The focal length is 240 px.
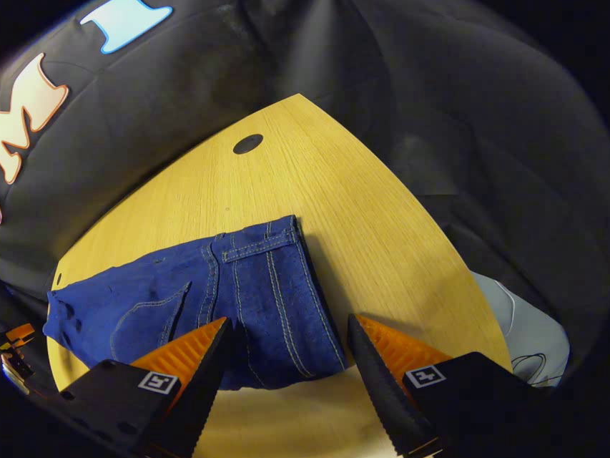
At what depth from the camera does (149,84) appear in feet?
0.915

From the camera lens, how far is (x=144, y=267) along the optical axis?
0.249m

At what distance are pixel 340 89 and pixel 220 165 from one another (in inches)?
14.23

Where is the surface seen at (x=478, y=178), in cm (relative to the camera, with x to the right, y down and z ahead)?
(38.5, -12.3, 39.0)

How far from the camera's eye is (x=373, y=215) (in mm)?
208

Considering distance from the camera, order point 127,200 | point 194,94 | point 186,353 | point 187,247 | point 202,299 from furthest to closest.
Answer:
1. point 127,200
2. point 194,94
3. point 187,247
4. point 202,299
5. point 186,353

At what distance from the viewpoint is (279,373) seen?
124 millimetres

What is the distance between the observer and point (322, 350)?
12.8 centimetres

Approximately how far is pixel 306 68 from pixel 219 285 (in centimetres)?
50.7

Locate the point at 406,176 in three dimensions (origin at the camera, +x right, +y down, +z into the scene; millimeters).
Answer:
(279, -161, 573)

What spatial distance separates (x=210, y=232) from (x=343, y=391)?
23.7 centimetres

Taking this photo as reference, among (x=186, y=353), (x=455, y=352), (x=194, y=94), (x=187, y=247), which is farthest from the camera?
(x=194, y=94)

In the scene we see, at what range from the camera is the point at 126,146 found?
0.357m

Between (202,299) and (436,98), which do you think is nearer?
(202,299)

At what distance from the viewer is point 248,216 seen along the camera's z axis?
257mm

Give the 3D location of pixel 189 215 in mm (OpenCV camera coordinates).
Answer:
(-165, -21, 299)

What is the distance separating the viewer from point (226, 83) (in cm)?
36.0

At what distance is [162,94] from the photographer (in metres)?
0.312

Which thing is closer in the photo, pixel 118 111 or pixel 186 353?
pixel 186 353

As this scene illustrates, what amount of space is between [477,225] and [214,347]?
21.32 inches

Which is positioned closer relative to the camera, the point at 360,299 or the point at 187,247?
the point at 360,299

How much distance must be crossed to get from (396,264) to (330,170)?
0.144m

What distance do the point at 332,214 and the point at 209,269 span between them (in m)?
0.132
